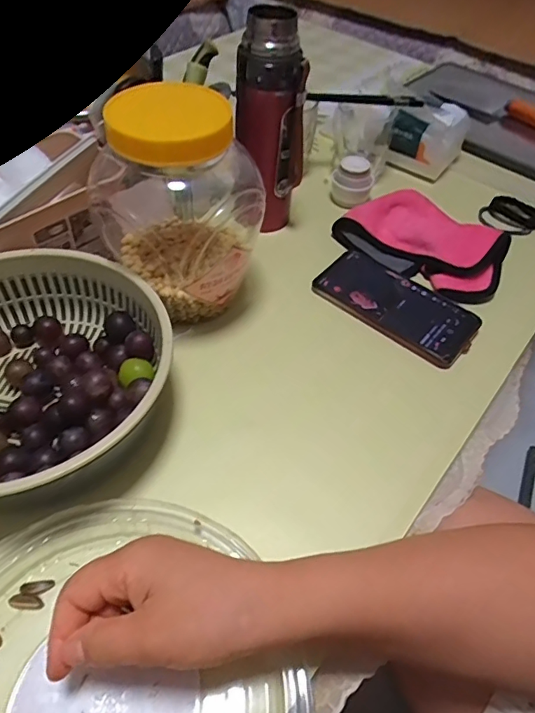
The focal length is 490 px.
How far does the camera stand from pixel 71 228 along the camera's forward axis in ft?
1.575

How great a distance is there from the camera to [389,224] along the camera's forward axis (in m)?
0.591

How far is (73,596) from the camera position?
270mm

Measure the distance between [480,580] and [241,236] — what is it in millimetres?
327

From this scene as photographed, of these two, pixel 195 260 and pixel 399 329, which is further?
pixel 399 329

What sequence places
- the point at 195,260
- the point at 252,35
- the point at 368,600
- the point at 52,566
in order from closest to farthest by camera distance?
the point at 368,600 < the point at 52,566 < the point at 195,260 < the point at 252,35

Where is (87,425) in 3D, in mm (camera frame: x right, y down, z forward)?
(-140, 54, 385)

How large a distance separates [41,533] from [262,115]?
427mm

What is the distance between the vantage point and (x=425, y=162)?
66.9 centimetres

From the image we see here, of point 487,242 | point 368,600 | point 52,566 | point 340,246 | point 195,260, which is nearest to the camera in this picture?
point 368,600

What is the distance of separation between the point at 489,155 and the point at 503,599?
0.662 meters

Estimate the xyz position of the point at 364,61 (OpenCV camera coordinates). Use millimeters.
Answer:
(182, -551, 927)

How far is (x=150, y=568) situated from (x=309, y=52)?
1.073m

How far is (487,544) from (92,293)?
14.86 inches

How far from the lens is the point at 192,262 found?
40.9 centimetres

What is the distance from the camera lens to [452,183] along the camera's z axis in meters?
0.687

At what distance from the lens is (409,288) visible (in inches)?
20.51

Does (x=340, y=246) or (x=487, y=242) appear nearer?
(x=487, y=242)

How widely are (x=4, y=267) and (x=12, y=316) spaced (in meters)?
0.050

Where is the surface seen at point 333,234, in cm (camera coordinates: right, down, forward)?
(7.9, -14.4, 58.9)

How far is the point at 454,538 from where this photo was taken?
12.42 inches

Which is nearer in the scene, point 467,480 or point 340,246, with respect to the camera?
point 467,480

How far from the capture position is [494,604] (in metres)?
0.274
